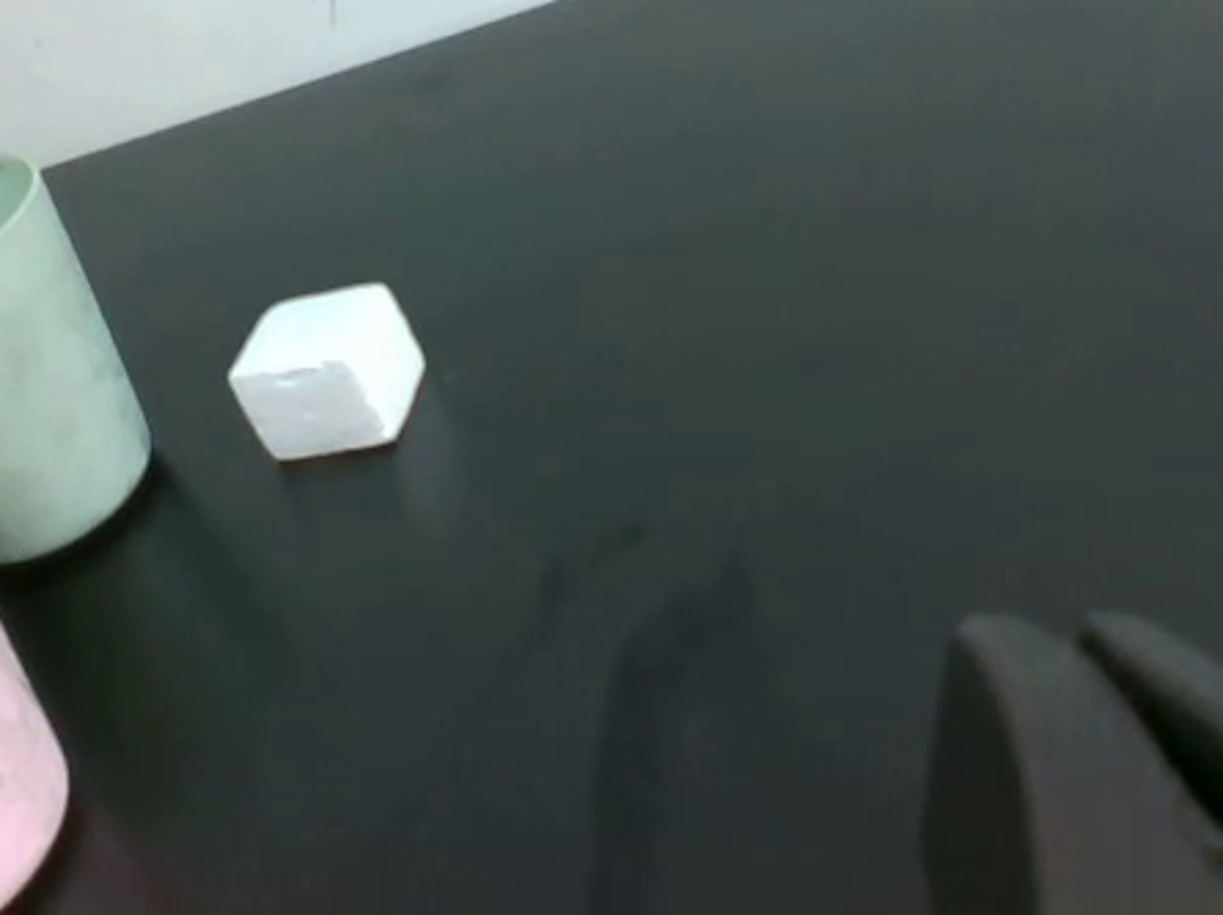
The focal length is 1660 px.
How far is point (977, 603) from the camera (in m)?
0.284
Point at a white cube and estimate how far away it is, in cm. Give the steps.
Position in the image: (328, 372)
Edge pixels: (234, 392), (420, 355)
Size in the image = sqrt((420 - 234)**2 + (392 - 355)**2) = 190 px
Actual size ~ 4.6 cm
Distance = focal length * actual size / size in the image = 1660 * 4.6 / 190 = 40.2 cm
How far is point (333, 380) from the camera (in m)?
0.381
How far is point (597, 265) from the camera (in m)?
0.421
